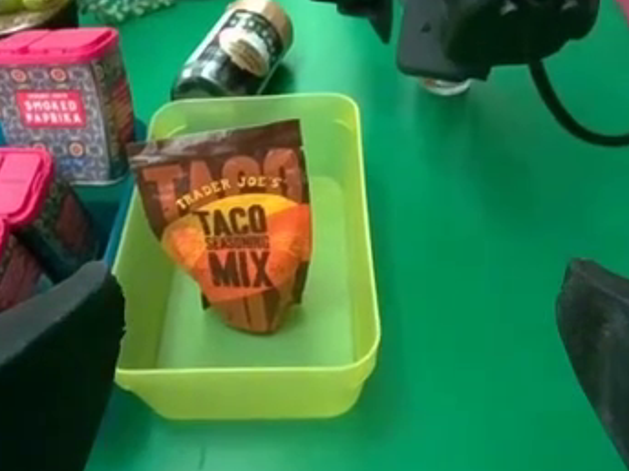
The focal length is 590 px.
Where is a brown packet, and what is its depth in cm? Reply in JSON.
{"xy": [220, 177], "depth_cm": 27.1}
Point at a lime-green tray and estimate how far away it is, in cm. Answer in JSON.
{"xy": [209, 373], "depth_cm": 25.0}
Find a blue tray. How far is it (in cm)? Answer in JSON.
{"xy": [106, 199], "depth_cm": 34.7}
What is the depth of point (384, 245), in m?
0.370
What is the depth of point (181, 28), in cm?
56.4
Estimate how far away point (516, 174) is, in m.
0.403
